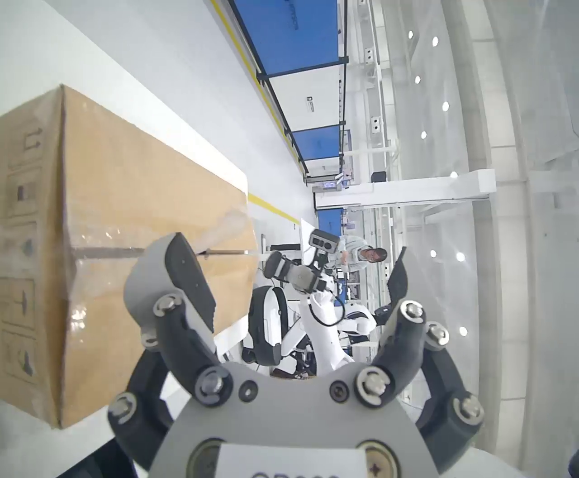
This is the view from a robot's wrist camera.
Question: Can you see whether the surface at <508, 420> or the surface at <88, 198> is farther from the camera?
Answer: the surface at <508, 420>

Question: closest to cam between the surface at <72, 160> and the box at <112, 217>?
Answer: the surface at <72, 160>

Question: I need to know which of the surface at <189, 293> and the surface at <452, 299> is farther from the camera.
Answer: the surface at <452, 299>

